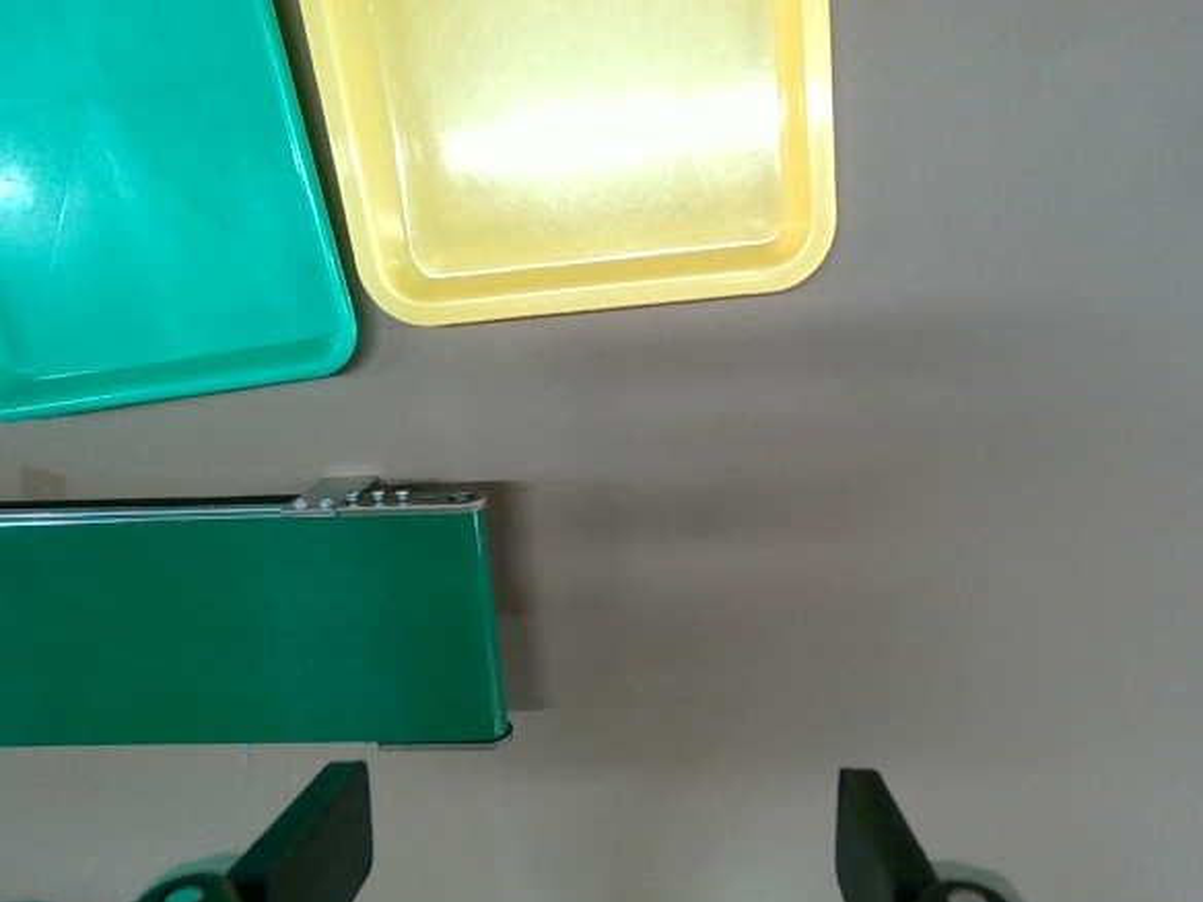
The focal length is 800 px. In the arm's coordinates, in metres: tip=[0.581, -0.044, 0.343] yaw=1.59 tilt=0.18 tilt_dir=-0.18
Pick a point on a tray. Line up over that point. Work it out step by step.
Tray: pixel (546, 155)
Where the gripper would land: (660, 431)
Offset right in the image ~ -0.062 m
Offset up in the image ~ 0.160 m
Image right, in the arm's axes = (cos(yaw), sin(yaw)) = (cos(1.59), sin(1.59)) = (-0.019, 1.000)
Image up, in the arm's axes = (-sin(yaw), cos(yaw)) = (-1.000, -0.019)
Move = offset right * image right + offset up * image up = -0.062 * (-0.019, 1.000) + 0.160 * (-1.000, -0.019) = (-0.159, -0.065) m
New position = tip + move = (0.581, -0.044) + (-0.159, -0.065) = (0.422, -0.109) m
Length of the move = sqrt((-0.159)**2 + (-0.065)**2) = 0.172 m
Lined up to begin with (within 0.02 m)? 0.172 >= 0.02, so no
